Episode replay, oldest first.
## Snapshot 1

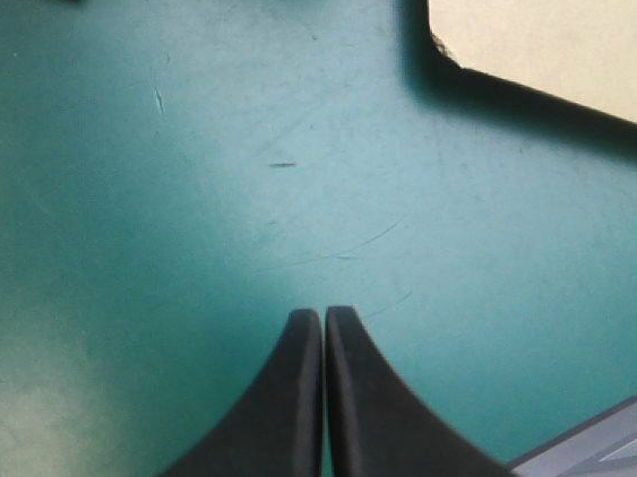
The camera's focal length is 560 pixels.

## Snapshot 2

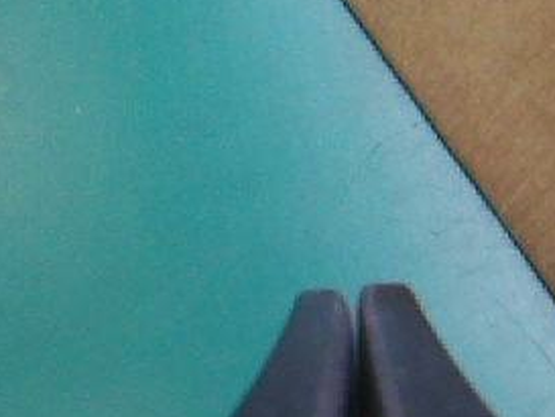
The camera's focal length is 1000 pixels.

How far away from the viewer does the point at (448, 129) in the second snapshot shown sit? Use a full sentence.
The z-distance from the camera to the point at (448, 129) in the second snapshot shown is 31.7 centimetres.
